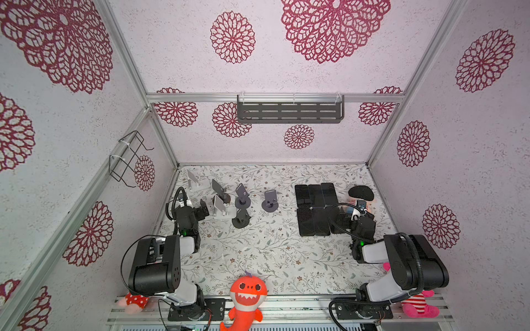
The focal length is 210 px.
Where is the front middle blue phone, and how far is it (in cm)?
(316, 191), 109.7 cm
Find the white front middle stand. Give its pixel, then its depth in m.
(219, 204), 0.982 m
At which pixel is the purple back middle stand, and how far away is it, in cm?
(270, 204), 100.4 cm
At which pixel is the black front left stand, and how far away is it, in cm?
(242, 219), 95.2 cm
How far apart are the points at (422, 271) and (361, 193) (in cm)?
58.1
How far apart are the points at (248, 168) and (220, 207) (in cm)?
32.5
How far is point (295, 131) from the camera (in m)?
1.12
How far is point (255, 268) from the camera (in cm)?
85.2
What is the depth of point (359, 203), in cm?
80.5
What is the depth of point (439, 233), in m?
0.80
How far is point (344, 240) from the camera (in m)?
0.93
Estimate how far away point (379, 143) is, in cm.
115.0
